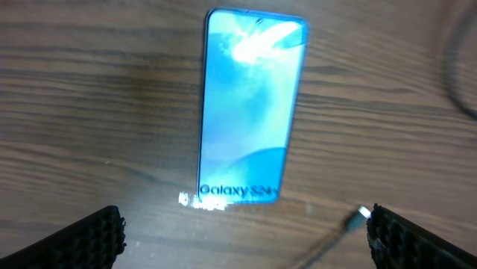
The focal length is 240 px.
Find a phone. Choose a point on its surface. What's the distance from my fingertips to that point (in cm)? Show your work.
Where the fingertips would meet: pixel (236, 221), depth: about 9.5 cm
Phone: pixel (256, 39), depth: about 17.5 cm
Ahead = object depth - fingertip depth = 17.5 - 9.5 = 8.0 cm
Right of the fingertips: about 1.3 cm
Down from the fingertips: about -10.2 cm
Distance = sqrt(ahead^2 + right^2 + down^2) = sqrt(8.0^2 + 1.3^2 + (-10.2)^2) = 13.0 cm
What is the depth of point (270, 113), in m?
0.195
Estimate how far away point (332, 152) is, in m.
0.227
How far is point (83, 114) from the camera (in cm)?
18.4
